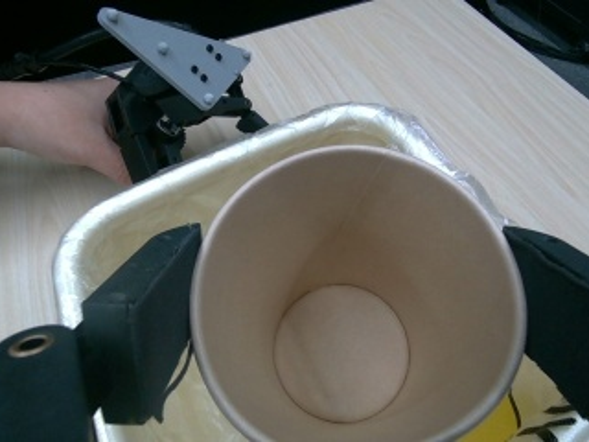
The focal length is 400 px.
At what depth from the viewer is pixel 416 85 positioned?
420mm

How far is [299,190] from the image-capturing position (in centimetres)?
9.8

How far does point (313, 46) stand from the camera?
454mm

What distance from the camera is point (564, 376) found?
7.1 cm

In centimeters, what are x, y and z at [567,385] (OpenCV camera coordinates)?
(5.0, 3.0, 7.0)

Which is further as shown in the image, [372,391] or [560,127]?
[560,127]

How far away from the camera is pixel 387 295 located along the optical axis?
146 mm

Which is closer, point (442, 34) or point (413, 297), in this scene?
point (413, 297)

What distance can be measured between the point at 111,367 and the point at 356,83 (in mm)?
405

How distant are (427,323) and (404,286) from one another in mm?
15

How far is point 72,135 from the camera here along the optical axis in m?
0.281

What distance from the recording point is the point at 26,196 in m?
0.343

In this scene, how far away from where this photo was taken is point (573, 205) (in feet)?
1.112

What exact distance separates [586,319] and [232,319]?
71 mm

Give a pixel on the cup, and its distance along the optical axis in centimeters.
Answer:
(358,277), 15.1 centimeters

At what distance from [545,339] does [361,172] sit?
0.171 ft

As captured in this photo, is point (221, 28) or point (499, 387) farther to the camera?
point (221, 28)

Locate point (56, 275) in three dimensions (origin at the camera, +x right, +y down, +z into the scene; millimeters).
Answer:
(-83, 19, 143)
